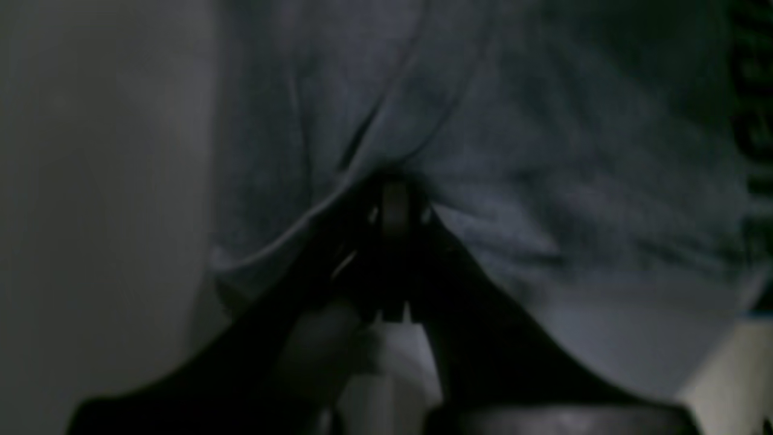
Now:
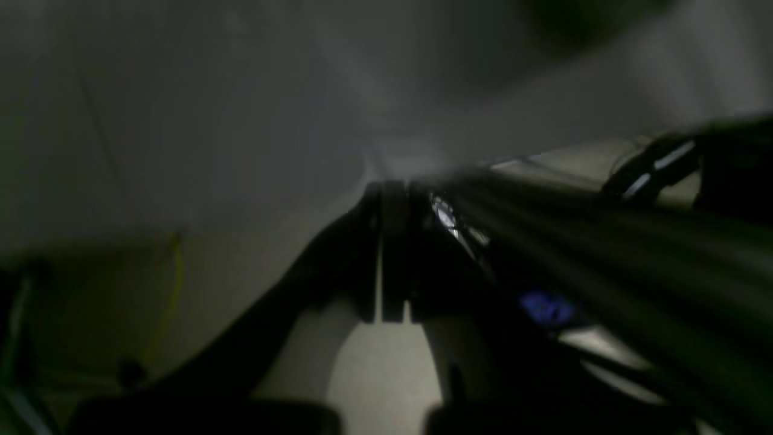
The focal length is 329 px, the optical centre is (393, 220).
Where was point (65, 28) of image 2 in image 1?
out of view
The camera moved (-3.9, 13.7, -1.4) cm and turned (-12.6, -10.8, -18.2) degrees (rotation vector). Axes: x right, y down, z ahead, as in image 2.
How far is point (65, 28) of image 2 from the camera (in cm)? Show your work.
Same point in image 1: out of view, so can't triangulate
Estimated depth ~ 13.6 cm
